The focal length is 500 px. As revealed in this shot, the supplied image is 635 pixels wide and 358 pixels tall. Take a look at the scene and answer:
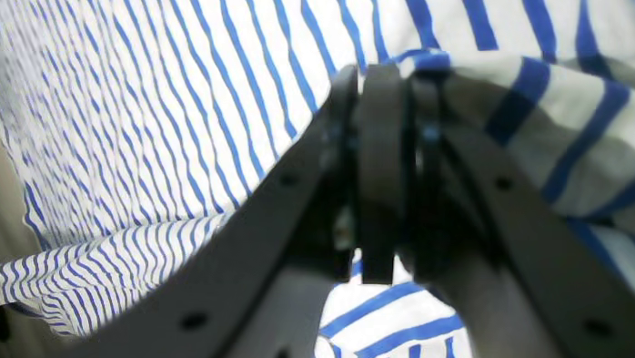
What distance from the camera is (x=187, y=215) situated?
319 mm

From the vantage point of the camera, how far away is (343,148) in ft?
0.31

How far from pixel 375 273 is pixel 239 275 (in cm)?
3.8

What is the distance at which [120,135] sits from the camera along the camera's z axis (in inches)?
14.15

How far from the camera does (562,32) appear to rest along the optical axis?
0.393ft

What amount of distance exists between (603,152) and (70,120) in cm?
41.7

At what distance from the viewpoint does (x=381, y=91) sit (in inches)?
3.78

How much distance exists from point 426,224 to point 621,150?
5.0 centimetres

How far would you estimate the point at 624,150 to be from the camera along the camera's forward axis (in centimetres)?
10.2

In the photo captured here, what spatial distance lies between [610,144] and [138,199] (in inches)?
12.72

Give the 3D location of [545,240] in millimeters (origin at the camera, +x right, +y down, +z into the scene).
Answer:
(32, 9, 67)

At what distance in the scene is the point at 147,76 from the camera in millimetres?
304

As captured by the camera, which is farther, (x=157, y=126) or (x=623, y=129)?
(x=157, y=126)

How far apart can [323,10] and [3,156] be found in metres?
0.57

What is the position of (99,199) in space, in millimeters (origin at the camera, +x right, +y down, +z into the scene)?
(-169, 15, 427)

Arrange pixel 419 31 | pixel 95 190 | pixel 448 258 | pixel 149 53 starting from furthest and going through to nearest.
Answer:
pixel 95 190 > pixel 149 53 > pixel 419 31 > pixel 448 258

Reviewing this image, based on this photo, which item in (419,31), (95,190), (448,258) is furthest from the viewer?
(95,190)

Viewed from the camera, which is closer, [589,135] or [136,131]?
[589,135]

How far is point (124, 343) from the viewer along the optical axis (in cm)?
5.9

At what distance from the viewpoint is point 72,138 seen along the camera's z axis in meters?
0.44

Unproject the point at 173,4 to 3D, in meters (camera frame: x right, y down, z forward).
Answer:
(-0.071, -0.088, 0.258)

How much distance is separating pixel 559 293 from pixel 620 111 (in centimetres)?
6.2
